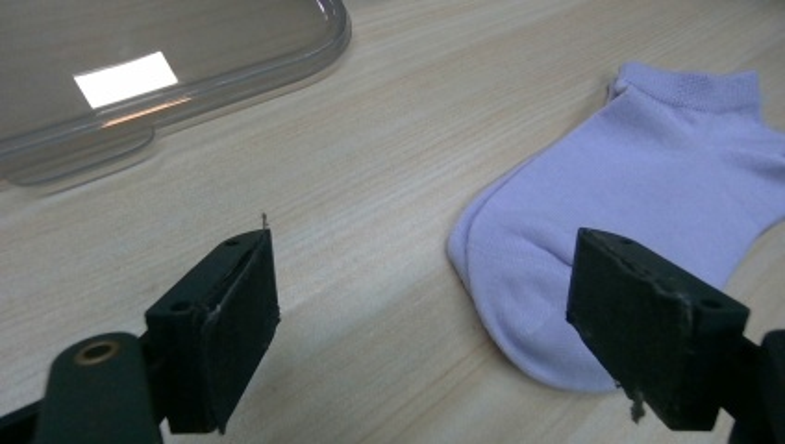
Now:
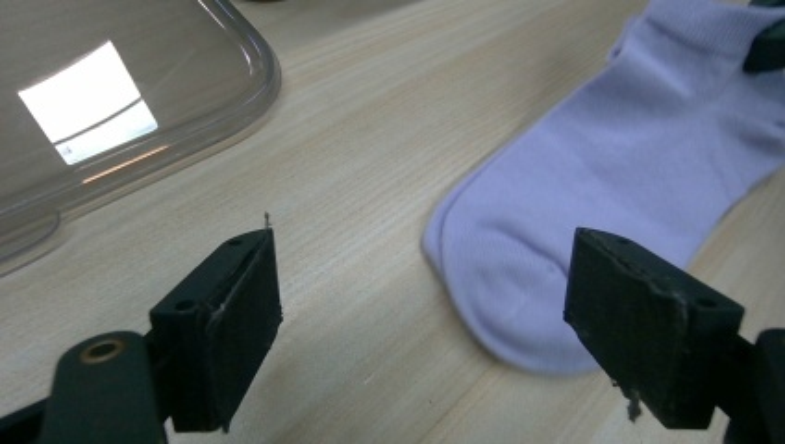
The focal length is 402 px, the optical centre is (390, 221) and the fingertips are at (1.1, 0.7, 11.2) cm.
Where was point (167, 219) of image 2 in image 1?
[244, 144]
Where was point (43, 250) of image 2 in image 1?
[137, 159]
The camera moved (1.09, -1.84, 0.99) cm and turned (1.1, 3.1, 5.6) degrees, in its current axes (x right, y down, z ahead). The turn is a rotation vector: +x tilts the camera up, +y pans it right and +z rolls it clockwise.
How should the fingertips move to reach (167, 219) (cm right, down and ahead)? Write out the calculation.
Same point in image 1: (244, 144)
Lens distortion: small
Without the rotation = (244, 144) rotated by (-1.1, -3.1, -5.6) degrees = (213, 166)
Disparity in y = 166 − 219 = -53 px
Pixels from centre = 166 − 221 = -55 px
Depth = (focal length × move down − pixels from centre × move ahead) ÷ disparity = (402 × (-1.84) − (-55) × 0.99) ÷ (-53) = (-739.68 − (-54.45)) ÷ (-53) = -685.23 ÷ (-53) = 12.9 cm
Right of the camera = (x − centre x) × depth ÷ focal length = (167 − 390) × 12.9 ÷ 402 = -7.2 cm
Down from the camera = (y − centre y) × depth ÷ focal length = (219 − 221) × 12.9 ÷ 402 = -0.1 cm
Offset = (right, down, depth) − fingertips = (-7.2, -0.1, 12.9) − (1.1, 0.7, 11.2) = (-8.3, -0.8, 1.7) cm
Between the fingers? no
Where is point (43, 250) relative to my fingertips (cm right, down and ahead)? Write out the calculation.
Same point in image 1: (137, 159)
Lens distortion: small
Without the rotation = (137, 159) rotated by (-1.1, -3.1, -5.6) degrees = (101, 192)
Disparity in x = 101 − 43 = 58 px
Pixels from centre = 101 − 390 = -289 px
Depth = (focal length × move right − pixels from centre × move ahead) ÷ disparity = (402 × 1.09 − (-289) × 0.99) ÷ 58 = (438.18 − (-286.11)) ÷ 58 = 724.29 ÷ 58 = 12.5 cm
Right of the camera = (x − centre x) × depth ÷ focal length = (43 − 390) × 12.5 ÷ 402 = -10.8 cm
Down from the camera = (y − centre y) × depth ÷ focal length = (250 − 221) × 12.5 ÷ 402 = 0.9 cm
Offset = (right, down, depth) − fingertips = (-10.8, 0.9, 12.5) − (1.1, 0.7, 11.2) = (-11.9, 0.2, 1.3) cm
Between the fingers? no
